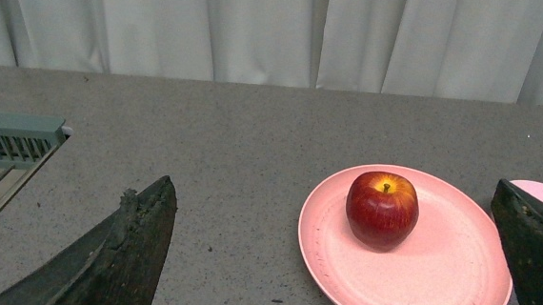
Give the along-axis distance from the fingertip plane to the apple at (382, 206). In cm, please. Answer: 21.6cm
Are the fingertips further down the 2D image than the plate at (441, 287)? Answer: no
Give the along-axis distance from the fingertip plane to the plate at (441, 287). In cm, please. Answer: 17.2cm
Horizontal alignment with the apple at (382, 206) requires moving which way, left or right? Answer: right
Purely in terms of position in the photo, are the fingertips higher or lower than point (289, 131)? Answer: lower
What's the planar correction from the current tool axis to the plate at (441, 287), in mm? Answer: right 140mm and down 276mm
